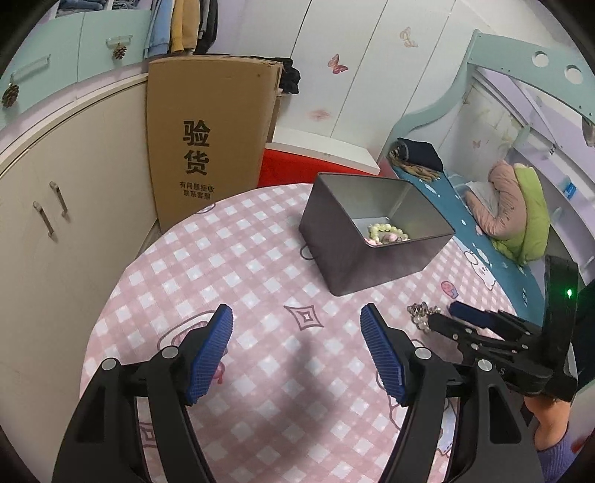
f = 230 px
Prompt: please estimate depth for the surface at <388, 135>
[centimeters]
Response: About 135.3 centimeters.

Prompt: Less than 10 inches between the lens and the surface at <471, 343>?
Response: Yes.

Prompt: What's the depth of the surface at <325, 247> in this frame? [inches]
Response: About 8.0 inches.

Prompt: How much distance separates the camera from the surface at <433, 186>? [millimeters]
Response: About 1253 millimeters.

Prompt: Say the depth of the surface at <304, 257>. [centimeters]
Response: About 22.4 centimeters.

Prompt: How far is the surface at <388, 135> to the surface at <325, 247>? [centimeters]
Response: About 150.9 centimeters.

